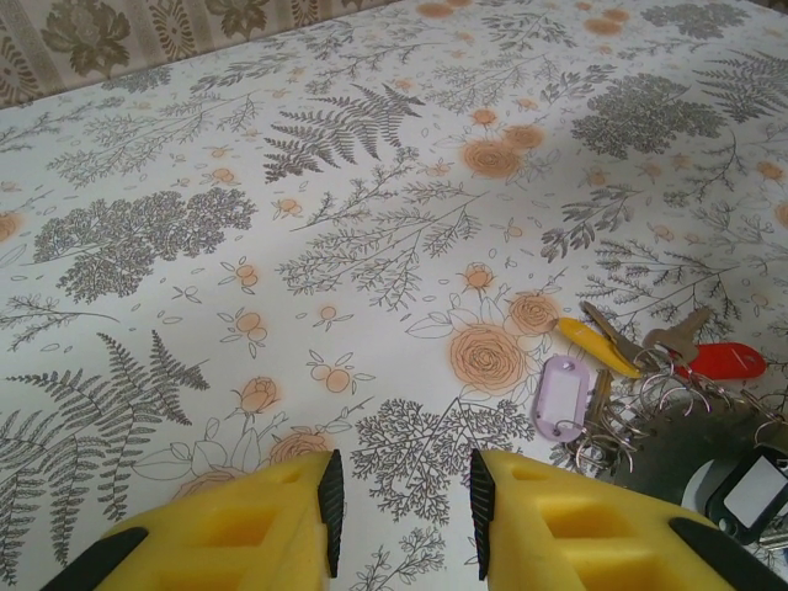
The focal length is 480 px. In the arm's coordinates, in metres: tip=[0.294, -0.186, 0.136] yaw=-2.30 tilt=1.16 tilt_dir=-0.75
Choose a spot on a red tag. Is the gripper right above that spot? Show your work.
Red tag: pixel (720, 360)
Where the gripper would land: (396, 586)
Offset right in the picture ≈ 0.168 m
Offset up in the picture ≈ 0.100 m
Picture right, in the arm's axes = (cos(yaw), sin(yaw)) = (cos(-2.30), sin(-2.30)) = (-0.666, -0.746)
Picture up, in the arm's axes = (-sin(yaw), cos(yaw)) = (0.746, -0.666)
Move = offset right × picture right + offset up × picture up = 0.168 × (-0.666, -0.746) + 0.100 × (0.746, -0.666) = (-0.037, -0.192) m
Target = tip + move = (0.294, -0.186) + (-0.037, -0.192) = (0.257, -0.378) m
Distance to move = √((-0.037)² + (-0.192)²) = 0.196 m
Lined up (within 0.02 m)? 0.196 ≥ 0.02, so no
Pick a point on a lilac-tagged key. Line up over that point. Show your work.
Lilac-tagged key: pixel (559, 411)
Where the gripper would land: (396, 586)
Offset right in the picture ≈ 0.079 m
Offset up in the picture ≈ 0.072 m
Picture right, in the arm's axes = (cos(yaw), sin(yaw)) = (cos(-2.30), sin(-2.30)) = (-0.666, -0.746)
Picture up, in the arm's axes = (-sin(yaw), cos(yaw)) = (0.746, -0.666)
Move = offset right × picture right + offset up × picture up = 0.079 × (-0.666, -0.746) + 0.072 × (0.746, -0.666) = (0.001, -0.107) m
Target = tip + move = (0.294, -0.186) + (0.001, -0.107) = (0.295, -0.293) m
Distance to move = √(0.001² + (-0.107)²) = 0.107 m
Lined up before the move (within 0.02 m)? 0.107 ≥ 0.02, so no
